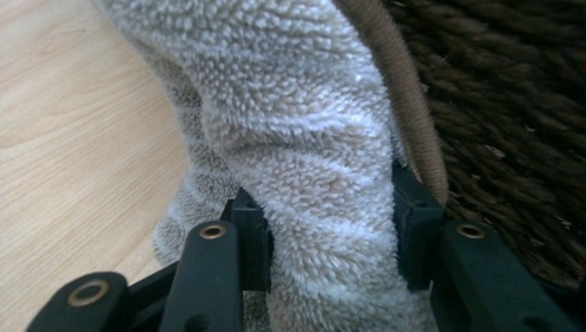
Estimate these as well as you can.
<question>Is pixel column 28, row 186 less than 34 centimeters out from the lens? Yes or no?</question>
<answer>Yes</answer>
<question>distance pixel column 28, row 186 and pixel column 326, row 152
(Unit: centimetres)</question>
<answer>Around 16.7 centimeters, point to point.</answer>
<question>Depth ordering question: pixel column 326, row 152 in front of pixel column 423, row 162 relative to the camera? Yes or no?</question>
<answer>Yes</answer>
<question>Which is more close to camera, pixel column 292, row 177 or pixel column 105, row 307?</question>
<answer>Pixel column 105, row 307, it seems.</answer>
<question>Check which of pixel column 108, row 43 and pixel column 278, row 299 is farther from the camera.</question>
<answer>The more distant is pixel column 108, row 43.</answer>
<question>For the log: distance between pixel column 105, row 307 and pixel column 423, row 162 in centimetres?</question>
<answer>I get 9.3 centimeters.</answer>
